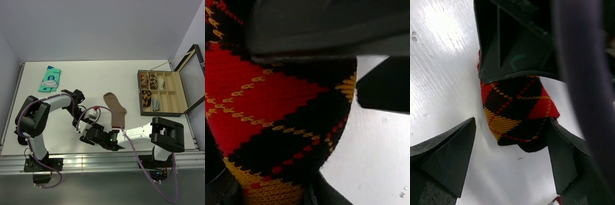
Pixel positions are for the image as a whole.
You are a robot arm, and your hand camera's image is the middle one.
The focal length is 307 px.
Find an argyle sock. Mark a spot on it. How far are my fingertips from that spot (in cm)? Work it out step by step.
Where the fingertips would meet: pixel (277, 162), depth ~ 14.9 cm
Argyle sock: pixel (267, 132), depth ~ 9.5 cm
Forward = object depth - fingertip depth = 9.5 - 14.9 = -5.4 cm
Right of the fingertips ~ -0.1 cm
Down from the fingertips ~ -1.6 cm
Total distance = sqrt(forward**2 + right**2 + down**2) = sqrt((-5.4)**2 + (-0.1)**2 + (-1.6)**2) = 5.6 cm
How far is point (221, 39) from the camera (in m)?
0.089
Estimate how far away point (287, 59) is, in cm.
8.2
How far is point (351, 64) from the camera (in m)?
0.100
